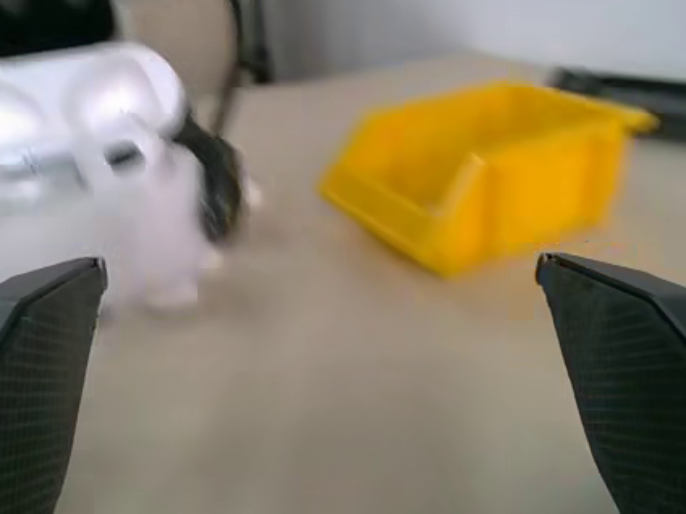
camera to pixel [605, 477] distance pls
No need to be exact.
It's about 9 cm away.
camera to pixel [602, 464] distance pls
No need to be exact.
It's about 9 cm away.
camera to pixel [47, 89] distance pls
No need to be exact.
It's about 17 cm away.
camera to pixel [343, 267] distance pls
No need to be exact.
It's about 41 cm away.
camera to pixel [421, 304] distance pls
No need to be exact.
It's about 38 cm away.
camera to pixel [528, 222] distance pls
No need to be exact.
It's about 42 cm away.
